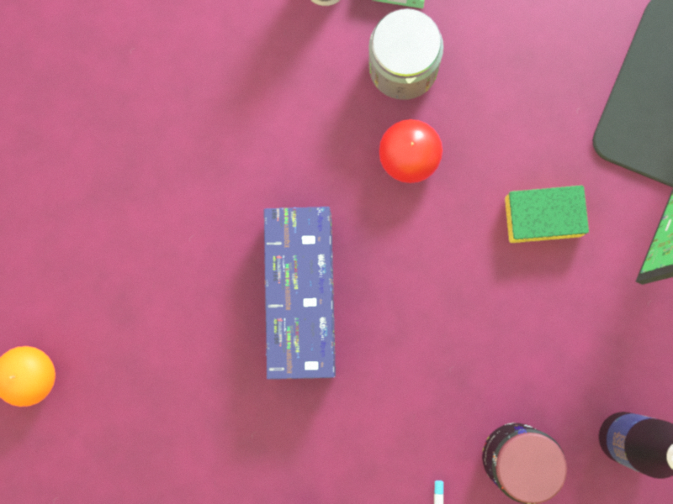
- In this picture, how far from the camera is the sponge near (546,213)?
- 112.9 centimetres
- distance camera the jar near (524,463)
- 102.1 centimetres
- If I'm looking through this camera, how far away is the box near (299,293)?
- 109.8 centimetres
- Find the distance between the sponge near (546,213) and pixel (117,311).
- 52.4 centimetres
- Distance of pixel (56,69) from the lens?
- 120.7 centimetres
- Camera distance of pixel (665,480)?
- 113.1 centimetres
